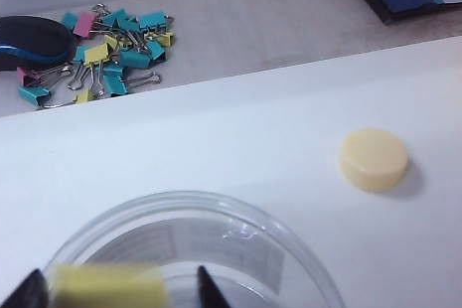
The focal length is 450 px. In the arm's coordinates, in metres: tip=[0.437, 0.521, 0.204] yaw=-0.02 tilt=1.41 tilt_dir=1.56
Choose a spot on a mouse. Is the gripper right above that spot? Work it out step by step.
Mouse: pixel (21, 43)
Where the gripper would land: below the image
Error right in the image ≈ -0.137 m
Error up in the image ≈ 0.291 m
Image right, in the arm's axes = (cos(yaw), sin(yaw)) = (cos(-0.02), sin(-0.02)) = (1.000, -0.020)
Image up, in the arm's axes = (-sin(yaw), cos(yaw)) = (0.020, 1.000)
Move = error right × image right + error up × image up = -0.137 × (1.000, -0.020) + 0.291 × (0.020, 1.000) = (-0.131, 0.294) m
Target = tip + move = (0.437, 0.521) + (-0.131, 0.294) = (0.306, 0.815) m
Length of the move = √((-0.131)² + 0.294²) = 0.322 m
Lined up (within 0.02 m)? 0.322 ≥ 0.02, so no
